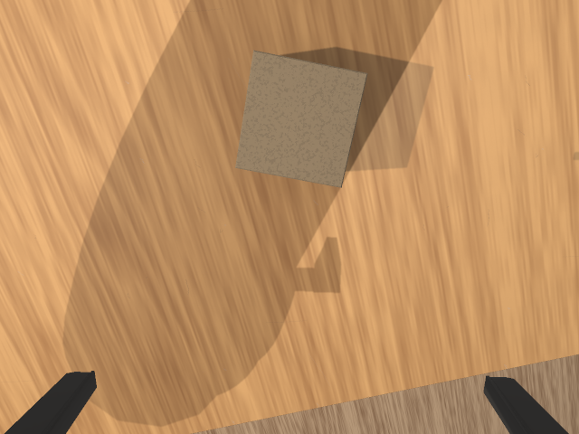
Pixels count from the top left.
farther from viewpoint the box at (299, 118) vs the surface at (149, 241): The surface at (149, 241).
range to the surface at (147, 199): 360 millimeters.
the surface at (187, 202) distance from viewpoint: 360 millimeters.
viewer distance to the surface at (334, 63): 329 millimeters.
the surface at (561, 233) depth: 367 millimeters.
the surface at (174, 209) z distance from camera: 362 millimeters.
